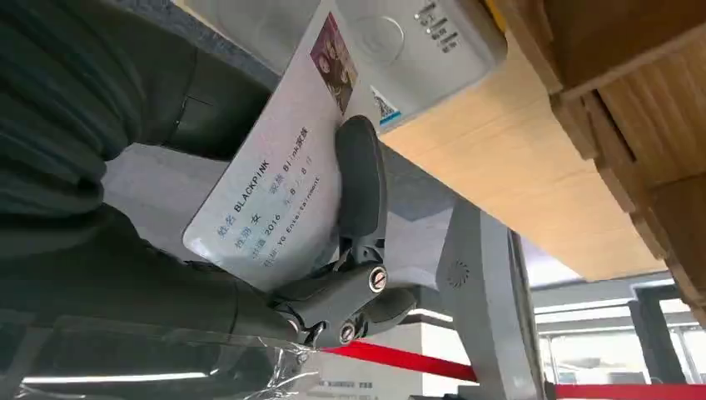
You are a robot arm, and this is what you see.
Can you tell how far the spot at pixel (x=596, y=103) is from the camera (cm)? 13.8 cm
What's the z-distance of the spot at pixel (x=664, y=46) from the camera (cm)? 8.5 cm
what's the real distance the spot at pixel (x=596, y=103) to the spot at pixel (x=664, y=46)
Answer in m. 0.056 m
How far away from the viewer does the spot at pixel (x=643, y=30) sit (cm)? 9.1 cm
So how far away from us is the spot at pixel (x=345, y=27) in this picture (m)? 0.141 m
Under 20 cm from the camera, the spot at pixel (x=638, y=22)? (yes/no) Yes
